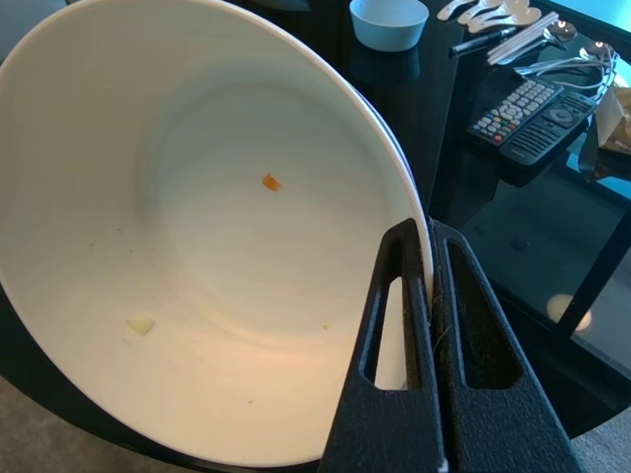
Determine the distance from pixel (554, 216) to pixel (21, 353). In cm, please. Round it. About 51 cm apart.
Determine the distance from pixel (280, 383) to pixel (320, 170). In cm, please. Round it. About 7 cm apart.
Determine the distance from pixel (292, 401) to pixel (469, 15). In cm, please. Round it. About 84 cm apart.
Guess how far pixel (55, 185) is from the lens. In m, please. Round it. Depth: 0.16 m.
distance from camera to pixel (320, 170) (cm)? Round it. 16 cm from the camera.
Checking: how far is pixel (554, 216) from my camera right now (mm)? The camera is 512 mm from pixel (554, 216).
